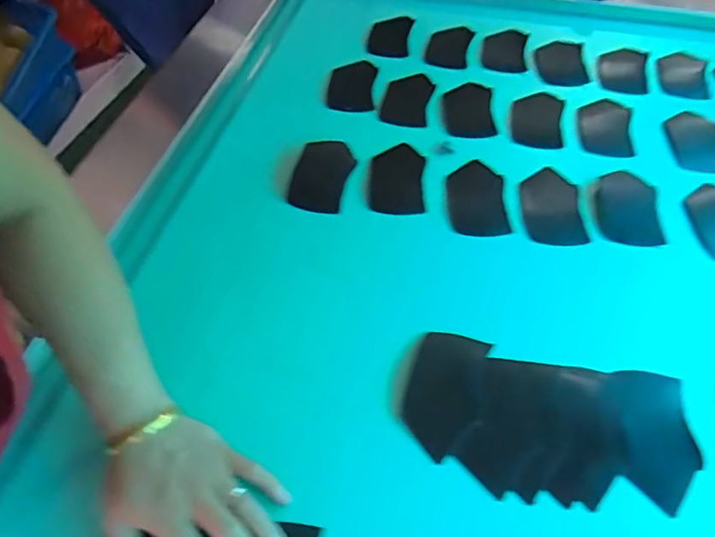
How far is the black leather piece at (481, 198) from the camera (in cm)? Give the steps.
Edge pixels: (477, 160), (477, 237)
Real size ≈ 9.5 cm
Size in the image = 237 - 160 = 77 px
Focal length ≈ 510 px
Distance = focal length × real size / size in the image = 510 × 9.5 / 77 = 62.9 cm
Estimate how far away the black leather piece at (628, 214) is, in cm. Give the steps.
Edge pixels: (628, 173), (628, 246)
Real size ≈ 8.9 cm
Size in the image = 246 - 173 = 73 px
Distance = focal length × real size / size in the image = 510 × 8.9 / 73 = 62.2 cm
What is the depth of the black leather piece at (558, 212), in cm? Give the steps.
Edge pixels: (552, 170), (552, 245)
Real size ≈ 9.4 cm
Size in the image = 245 - 170 = 75 px
Distance = focal length × real size / size in the image = 510 × 9.4 / 75 = 63.9 cm
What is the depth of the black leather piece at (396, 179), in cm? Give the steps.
Edge pixels: (400, 144), (399, 215)
Real size ≈ 9.1 cm
Size in the image = √((400 - 399)² + (215 - 144)²) = 71 px
Distance = focal length × real size / size in the image = 510 × 9.1 / 71 = 65.4 cm
